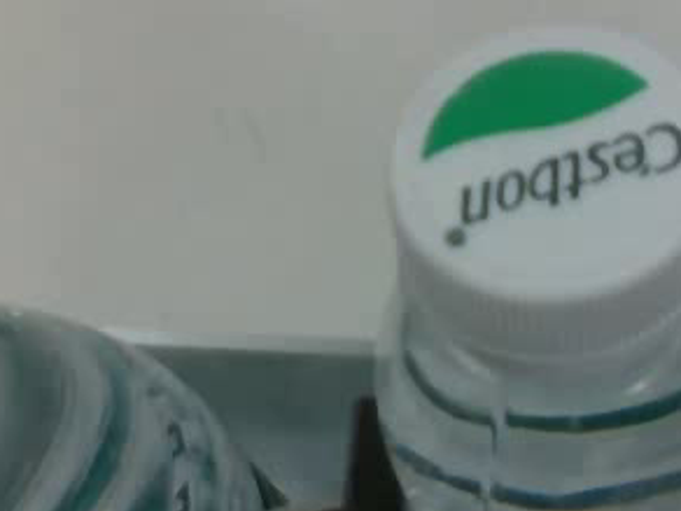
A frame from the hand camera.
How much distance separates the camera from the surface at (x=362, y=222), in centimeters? ~36.9 cm
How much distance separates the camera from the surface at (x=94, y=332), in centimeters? ~20.3 cm
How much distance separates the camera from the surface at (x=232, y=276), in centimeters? ~37.1 cm
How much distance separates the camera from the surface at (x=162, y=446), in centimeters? ~19.4 cm
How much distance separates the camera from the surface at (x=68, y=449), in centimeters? ~17.8 cm
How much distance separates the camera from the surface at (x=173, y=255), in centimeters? ~37.9 cm
